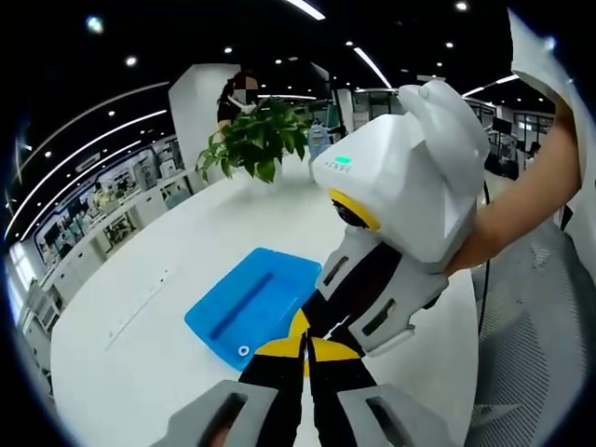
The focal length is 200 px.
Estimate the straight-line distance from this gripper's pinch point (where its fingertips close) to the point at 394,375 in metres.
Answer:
0.139

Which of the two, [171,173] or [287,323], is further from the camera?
[171,173]

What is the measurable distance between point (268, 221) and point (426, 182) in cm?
47.2

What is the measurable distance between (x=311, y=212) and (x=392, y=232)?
44.4cm

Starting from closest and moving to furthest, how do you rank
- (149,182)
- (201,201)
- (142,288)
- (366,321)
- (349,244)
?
(366,321) < (349,244) < (142,288) < (201,201) < (149,182)

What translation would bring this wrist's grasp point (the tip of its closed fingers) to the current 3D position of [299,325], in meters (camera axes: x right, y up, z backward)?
(-0.010, -0.012, -0.034)

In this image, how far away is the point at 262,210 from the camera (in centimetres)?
57.3

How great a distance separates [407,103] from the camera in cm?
6.5

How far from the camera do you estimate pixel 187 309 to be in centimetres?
28.9

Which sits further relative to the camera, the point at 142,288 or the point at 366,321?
the point at 142,288

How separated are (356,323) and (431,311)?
177mm

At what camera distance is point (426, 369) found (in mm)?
156

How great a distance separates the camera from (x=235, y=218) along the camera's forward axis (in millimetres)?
567

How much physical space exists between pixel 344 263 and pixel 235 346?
0.195 m

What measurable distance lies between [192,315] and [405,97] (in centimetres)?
29.9

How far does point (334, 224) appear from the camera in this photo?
1.454 ft

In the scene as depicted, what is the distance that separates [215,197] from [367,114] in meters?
5.436

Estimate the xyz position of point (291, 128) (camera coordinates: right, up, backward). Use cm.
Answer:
(-4.7, 33.2, -52.5)

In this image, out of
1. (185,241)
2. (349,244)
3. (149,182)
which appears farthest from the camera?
(149,182)

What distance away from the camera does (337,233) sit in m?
0.411

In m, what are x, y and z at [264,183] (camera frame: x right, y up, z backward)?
(-0.152, 0.197, -0.670)

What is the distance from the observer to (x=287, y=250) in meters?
0.391

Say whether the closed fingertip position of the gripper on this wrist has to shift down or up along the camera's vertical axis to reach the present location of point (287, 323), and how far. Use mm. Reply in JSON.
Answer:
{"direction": "down", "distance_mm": 41}

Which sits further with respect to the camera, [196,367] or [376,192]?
[196,367]

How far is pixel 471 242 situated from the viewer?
0.082 metres

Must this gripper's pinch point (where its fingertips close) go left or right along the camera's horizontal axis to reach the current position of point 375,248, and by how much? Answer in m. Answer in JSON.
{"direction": "right", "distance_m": 0.041}

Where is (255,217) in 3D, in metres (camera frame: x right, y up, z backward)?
(-0.148, 0.061, -0.543)
